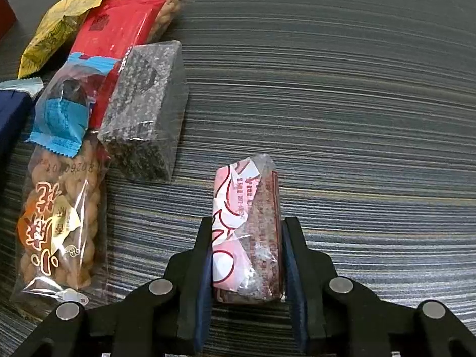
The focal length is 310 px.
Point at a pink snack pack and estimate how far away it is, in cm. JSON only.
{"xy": [248, 273], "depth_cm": 9.2}
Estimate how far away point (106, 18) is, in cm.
16.9
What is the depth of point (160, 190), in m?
0.140
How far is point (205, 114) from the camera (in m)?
0.163
